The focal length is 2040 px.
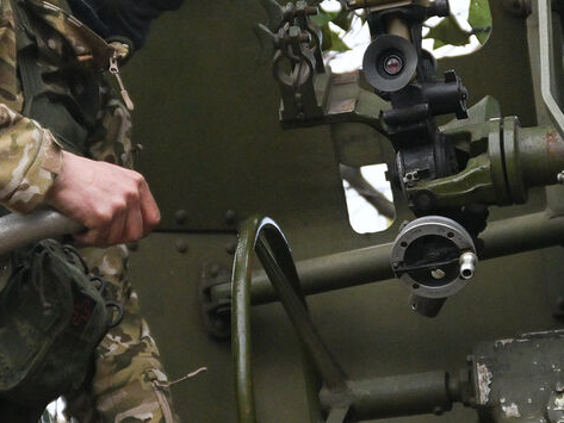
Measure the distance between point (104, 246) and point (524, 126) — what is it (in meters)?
1.71

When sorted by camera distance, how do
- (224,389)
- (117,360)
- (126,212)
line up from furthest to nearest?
(224,389), (117,360), (126,212)

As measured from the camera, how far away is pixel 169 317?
4.96 m

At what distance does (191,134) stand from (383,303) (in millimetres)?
649

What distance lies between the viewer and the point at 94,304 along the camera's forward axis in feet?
12.7

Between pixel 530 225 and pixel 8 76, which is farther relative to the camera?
pixel 530 225

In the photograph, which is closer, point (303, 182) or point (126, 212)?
point (126, 212)

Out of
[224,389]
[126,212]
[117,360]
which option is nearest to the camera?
[126,212]

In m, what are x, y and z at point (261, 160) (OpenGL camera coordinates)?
(-0.05, 0.13, -5.06)

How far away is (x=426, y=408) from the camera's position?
4.49m

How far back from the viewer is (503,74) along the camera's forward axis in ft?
16.3

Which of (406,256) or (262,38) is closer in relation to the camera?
(406,256)

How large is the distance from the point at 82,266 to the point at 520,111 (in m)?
1.49

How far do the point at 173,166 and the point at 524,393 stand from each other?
4.03 ft

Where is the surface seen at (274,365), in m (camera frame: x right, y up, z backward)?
(-0.02, -0.37, -4.93)

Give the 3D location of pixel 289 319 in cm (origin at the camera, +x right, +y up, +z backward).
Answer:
(2, -26, -482)

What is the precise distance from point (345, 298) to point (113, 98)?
0.97 meters

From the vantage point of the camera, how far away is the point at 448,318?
4825 mm

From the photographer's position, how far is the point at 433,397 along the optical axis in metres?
4.47

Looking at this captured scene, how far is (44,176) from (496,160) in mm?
1001

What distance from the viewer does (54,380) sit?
380 centimetres

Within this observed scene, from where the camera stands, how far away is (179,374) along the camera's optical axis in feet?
16.1

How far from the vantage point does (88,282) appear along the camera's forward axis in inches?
151
